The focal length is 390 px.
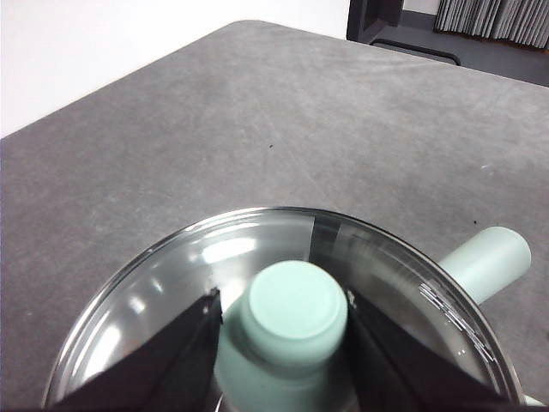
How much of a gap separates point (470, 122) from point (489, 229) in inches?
14.33

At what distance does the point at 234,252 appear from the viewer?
19.3 centimetres

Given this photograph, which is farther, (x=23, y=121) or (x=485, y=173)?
(x=23, y=121)

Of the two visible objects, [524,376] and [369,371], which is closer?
[369,371]

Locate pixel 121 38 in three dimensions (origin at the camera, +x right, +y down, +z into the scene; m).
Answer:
(-0.235, -0.247, 0.576)

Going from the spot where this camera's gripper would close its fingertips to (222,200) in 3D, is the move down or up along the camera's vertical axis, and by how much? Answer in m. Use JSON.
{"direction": "up", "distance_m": 0.036}

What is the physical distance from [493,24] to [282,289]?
3342 millimetres

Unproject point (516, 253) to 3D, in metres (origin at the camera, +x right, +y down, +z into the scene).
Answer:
(0.128, 0.026, 0.213)

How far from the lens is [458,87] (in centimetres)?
60.9

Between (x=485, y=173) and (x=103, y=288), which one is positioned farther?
(x=485, y=173)

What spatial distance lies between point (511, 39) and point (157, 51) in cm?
295.5

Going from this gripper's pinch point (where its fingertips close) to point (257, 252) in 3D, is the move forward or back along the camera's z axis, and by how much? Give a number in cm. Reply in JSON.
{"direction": "forward", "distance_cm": 7.2}

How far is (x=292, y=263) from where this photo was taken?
0.359ft

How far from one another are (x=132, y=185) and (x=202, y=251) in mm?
266

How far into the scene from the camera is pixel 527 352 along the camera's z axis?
0.298 m

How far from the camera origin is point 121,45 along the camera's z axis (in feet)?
1.905

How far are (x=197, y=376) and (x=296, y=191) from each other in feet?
1.097

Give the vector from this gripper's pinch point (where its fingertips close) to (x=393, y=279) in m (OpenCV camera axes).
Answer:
(0.052, 0.005, 0.062)

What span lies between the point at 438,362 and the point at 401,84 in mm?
598

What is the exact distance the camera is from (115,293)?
16.7 centimetres

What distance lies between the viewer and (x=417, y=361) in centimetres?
7.8

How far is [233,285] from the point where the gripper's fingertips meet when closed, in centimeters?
7.1

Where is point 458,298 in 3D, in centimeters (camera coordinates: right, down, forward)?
(7.4, 3.9, 16.4)

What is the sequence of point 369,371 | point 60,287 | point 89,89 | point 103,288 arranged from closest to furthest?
point 369,371 → point 103,288 → point 60,287 → point 89,89

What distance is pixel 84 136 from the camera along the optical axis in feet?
1.592

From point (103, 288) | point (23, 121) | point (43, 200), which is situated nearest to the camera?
point (103, 288)

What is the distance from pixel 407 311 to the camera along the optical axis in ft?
0.586
